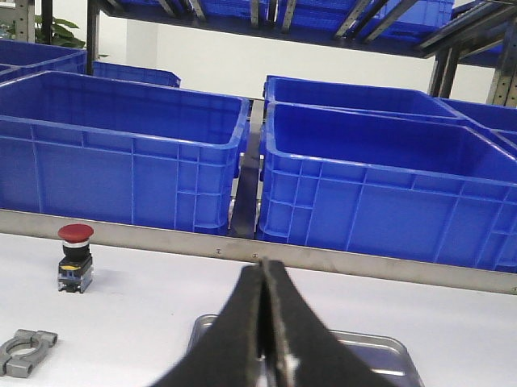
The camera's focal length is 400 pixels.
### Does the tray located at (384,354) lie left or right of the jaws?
Right.

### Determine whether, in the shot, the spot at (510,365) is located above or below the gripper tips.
Below.

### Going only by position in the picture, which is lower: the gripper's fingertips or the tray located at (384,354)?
The tray located at (384,354).

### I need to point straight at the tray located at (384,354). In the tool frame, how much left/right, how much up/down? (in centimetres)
13.5 centimetres right, 25.6 centimetres down.

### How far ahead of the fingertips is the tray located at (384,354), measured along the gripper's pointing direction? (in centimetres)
24.7 centimetres.

